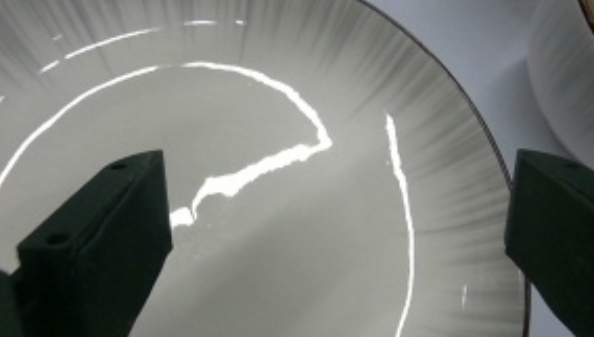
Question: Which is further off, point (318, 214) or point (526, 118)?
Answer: point (526, 118)

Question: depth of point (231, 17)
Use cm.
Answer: 16.1

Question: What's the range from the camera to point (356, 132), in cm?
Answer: 16.1

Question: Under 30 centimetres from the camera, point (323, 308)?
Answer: Yep.

